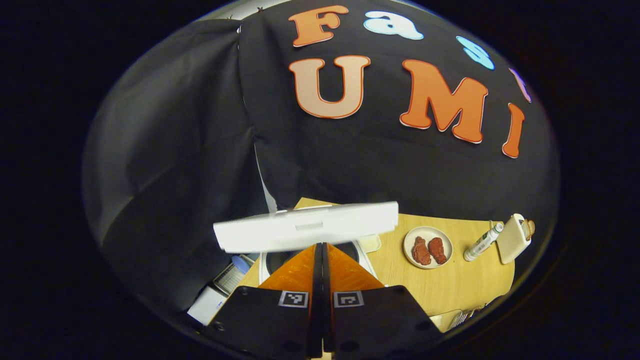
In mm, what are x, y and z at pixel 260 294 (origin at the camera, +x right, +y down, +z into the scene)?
(-31, 66, 60)

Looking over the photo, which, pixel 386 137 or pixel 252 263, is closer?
pixel 386 137

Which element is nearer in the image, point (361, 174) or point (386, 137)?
point (386, 137)

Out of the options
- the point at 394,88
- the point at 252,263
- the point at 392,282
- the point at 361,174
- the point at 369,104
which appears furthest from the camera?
the point at 252,263

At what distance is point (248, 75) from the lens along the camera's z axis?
0.568 m

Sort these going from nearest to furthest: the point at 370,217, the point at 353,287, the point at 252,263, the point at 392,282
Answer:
the point at 353,287 < the point at 370,217 < the point at 392,282 < the point at 252,263

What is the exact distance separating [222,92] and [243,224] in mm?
743

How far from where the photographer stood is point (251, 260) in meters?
1.050

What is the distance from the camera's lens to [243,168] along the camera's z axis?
797mm

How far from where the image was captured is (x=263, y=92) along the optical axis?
629 millimetres

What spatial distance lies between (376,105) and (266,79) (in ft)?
1.761

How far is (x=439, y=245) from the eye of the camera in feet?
1.351

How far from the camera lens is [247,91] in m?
0.634

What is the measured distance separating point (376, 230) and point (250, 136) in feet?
2.795

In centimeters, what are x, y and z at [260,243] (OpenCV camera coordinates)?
(-7.0, 7.9, 16.6)

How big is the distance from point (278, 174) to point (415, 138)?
75.2cm

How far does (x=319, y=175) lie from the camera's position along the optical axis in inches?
30.52

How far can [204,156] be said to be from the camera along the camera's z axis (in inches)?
21.06

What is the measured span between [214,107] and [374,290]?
80.7cm

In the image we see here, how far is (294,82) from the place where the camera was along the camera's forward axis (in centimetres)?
56.5

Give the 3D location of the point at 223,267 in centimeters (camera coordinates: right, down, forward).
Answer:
(-58.3, 57.0, 70.3)

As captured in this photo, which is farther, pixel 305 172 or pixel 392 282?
pixel 305 172

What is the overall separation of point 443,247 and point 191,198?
99.7 cm
